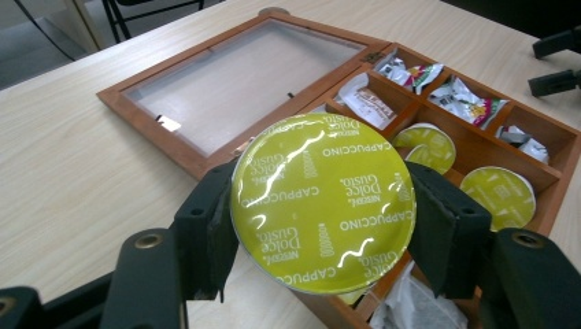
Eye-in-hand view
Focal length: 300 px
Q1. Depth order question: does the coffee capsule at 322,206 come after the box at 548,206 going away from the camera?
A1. No.

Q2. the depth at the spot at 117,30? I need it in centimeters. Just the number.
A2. 132.2

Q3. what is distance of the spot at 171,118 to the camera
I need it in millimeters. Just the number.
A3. 302

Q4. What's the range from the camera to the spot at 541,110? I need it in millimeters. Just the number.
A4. 352

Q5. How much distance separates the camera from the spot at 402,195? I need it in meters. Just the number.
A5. 0.088

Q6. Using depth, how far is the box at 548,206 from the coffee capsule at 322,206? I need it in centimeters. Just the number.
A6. 21.5

